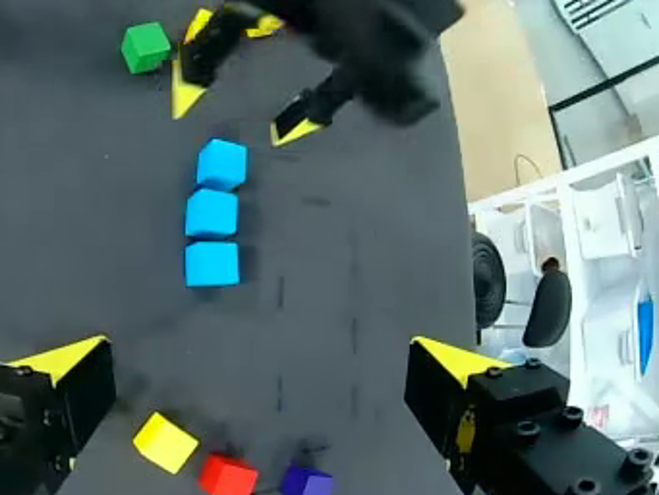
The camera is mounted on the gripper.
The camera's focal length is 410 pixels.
please estimate depth for the purple cube @ (306, 484)
Report lengths in mm. Roughly is fine.
Answer:
299 millimeters
I need to know if the point at (372, 252) is closer than 600 millimeters to the camera. Yes or no?
Answer:
yes
Estimate depth: the point at (87, 57). Report lengths in mm. Roughly is fine.
Answer:
265 millimeters
When you look at this picture and think about how far things are from the camera, which would you say is nearer, the point at (518, 383) or the point at (341, 84)?
Answer:
the point at (518, 383)
In this picture, how far from the camera is the point at (120, 443), in mm? Roughly is fine.
Answer:
244 millimeters
Let me know the depth of the point at (238, 341). Report lengths in mm. Roughly is fine.
Answer:
316 millimeters
How far is it from the point at (518, 383) over to the purple cube @ (306, 484), in mm? Roughly is fine.
Answer:
281 millimeters
